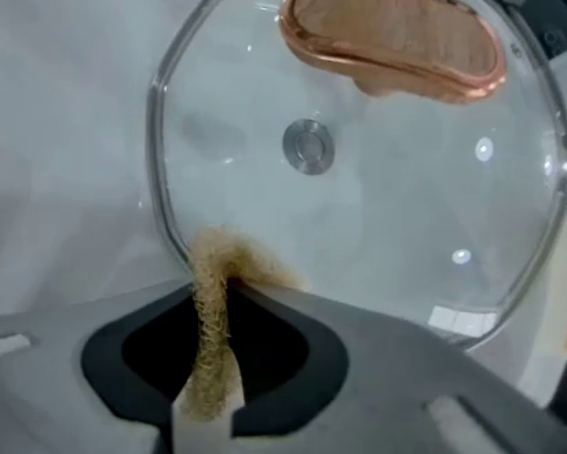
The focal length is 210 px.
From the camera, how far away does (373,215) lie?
212mm

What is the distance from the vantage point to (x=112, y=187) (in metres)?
0.121

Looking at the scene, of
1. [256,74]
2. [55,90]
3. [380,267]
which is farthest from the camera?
[380,267]

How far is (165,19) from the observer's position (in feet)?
0.349

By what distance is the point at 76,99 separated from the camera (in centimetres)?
9.0

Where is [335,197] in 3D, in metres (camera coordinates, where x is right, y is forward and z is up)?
(0.052, 0.213, 0.028)

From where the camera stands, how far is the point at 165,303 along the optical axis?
75 mm

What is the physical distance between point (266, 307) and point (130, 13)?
0.818ft

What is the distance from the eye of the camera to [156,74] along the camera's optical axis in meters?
0.121

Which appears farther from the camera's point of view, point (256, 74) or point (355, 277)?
point (355, 277)

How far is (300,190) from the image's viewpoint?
0.201 metres

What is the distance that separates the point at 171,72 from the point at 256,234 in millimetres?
164

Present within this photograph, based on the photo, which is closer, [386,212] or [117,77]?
[117,77]

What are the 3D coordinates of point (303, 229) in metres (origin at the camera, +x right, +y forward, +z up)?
(0.018, 0.200, -0.002)

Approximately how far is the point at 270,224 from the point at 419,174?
5.74 inches

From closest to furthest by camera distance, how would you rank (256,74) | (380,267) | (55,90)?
(55,90)
(256,74)
(380,267)

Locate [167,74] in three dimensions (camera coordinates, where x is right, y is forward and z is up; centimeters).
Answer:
(-9.5, 12.7, 12.9)

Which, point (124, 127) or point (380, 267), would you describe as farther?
point (380, 267)

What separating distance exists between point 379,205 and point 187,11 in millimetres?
268

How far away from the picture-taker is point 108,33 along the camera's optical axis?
0.277 ft

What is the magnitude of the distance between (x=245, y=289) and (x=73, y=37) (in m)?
0.244

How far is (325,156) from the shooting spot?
0.211 metres

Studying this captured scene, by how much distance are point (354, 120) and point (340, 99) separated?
0.028 meters
